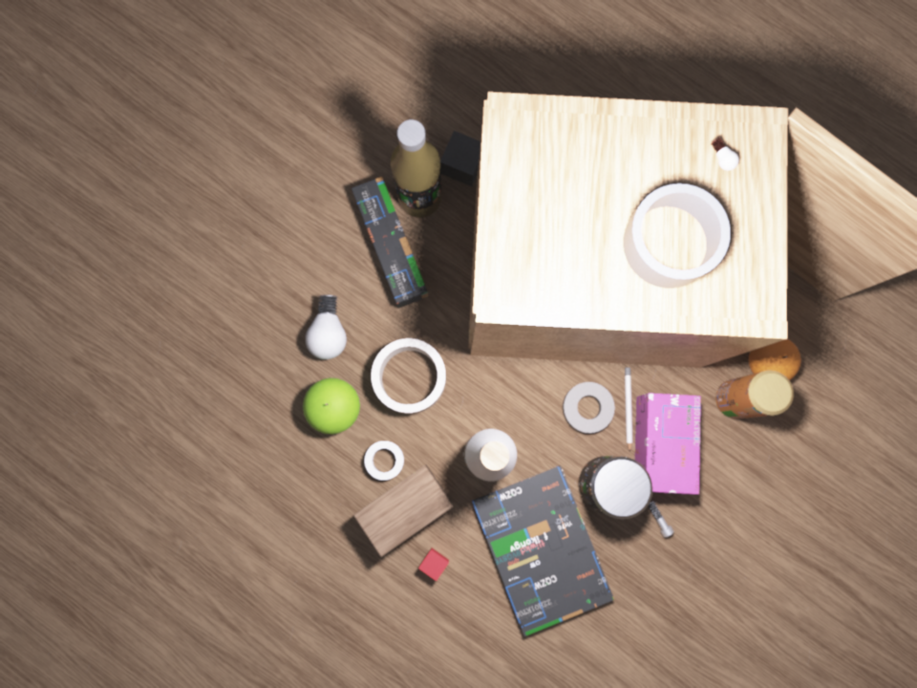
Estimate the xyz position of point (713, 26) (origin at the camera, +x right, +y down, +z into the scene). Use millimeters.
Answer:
(362, -452, 1170)

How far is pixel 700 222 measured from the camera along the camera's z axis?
2.707 feet

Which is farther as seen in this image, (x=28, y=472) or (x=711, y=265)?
(x=28, y=472)

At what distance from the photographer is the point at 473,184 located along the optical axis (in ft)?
3.737

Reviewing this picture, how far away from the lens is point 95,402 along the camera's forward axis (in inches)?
43.25

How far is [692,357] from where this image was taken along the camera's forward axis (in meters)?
1.006

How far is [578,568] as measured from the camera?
105.9 centimetres

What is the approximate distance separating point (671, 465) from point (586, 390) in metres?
0.145

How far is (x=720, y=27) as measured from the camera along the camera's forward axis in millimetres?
1170

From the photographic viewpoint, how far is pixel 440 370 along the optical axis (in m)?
1.058

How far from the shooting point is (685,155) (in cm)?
83.9

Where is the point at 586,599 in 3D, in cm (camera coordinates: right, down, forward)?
(16.3, 32.8, 105.4)

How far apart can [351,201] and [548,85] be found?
0.323m

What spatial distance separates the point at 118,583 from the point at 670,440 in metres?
0.732

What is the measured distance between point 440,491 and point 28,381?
0.575 metres

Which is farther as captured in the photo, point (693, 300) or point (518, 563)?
point (518, 563)

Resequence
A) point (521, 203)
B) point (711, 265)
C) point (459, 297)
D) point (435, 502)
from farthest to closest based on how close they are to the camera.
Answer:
point (459, 297) → point (435, 502) → point (521, 203) → point (711, 265)
